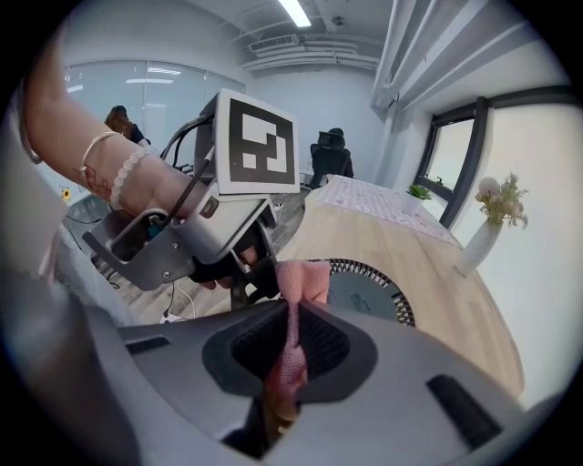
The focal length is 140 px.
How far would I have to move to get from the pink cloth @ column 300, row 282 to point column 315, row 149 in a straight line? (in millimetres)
1915 mm

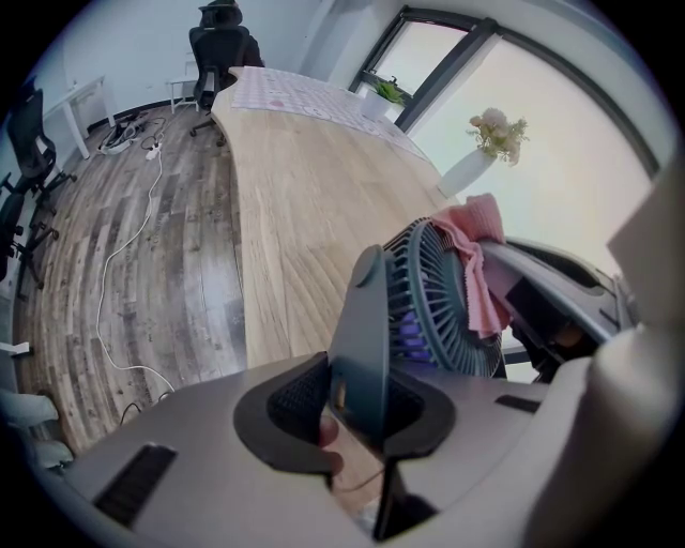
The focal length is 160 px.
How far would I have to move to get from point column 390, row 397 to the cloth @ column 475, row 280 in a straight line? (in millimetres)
86 mm

